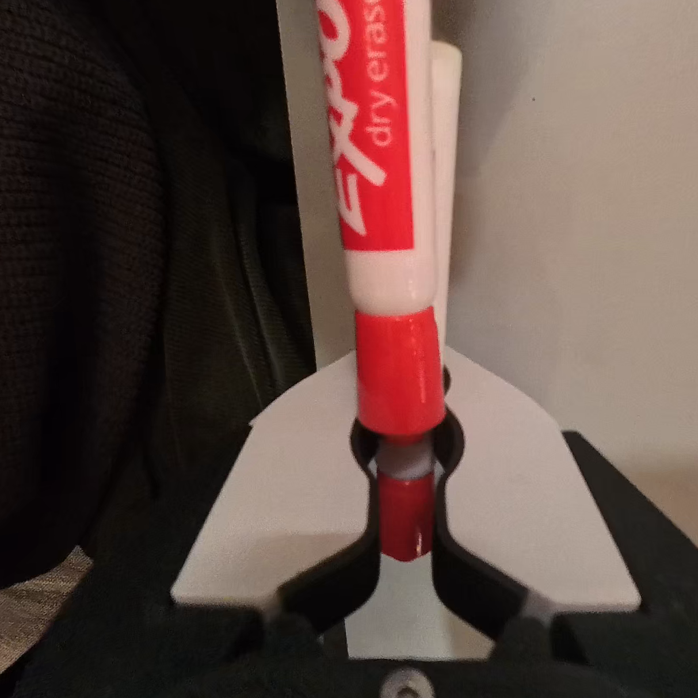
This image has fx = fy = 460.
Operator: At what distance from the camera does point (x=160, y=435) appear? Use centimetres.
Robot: Roughly 28.0 cm from the viewpoint.
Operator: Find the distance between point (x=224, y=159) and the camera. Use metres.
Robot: I'd estimate 0.277 m.
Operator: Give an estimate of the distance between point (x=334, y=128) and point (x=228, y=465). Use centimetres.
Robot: Around 6.1 cm, point to point.
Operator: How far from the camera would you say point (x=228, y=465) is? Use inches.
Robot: 3.5 in or so.
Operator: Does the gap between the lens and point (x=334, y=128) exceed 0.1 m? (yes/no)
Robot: No
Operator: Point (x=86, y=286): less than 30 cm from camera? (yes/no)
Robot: Yes
